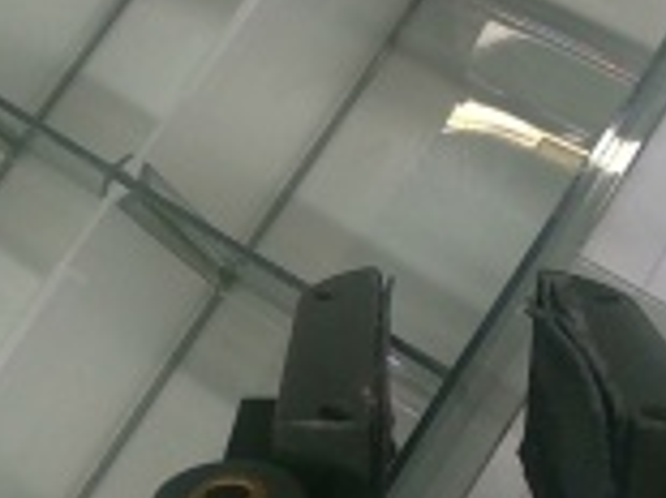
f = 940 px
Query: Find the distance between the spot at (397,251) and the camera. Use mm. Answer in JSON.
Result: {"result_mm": 150}
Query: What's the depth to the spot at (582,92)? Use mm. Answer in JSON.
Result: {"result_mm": 152}
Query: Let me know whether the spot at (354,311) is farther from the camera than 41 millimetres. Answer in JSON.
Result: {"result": true}
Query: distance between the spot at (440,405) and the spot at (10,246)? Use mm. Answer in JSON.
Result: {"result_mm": 104}
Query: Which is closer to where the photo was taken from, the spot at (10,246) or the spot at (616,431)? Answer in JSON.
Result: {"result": "spot at (616,431)"}
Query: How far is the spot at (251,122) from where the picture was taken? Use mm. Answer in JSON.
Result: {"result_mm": 137}
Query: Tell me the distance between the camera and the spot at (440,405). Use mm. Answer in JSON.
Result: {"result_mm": 87}
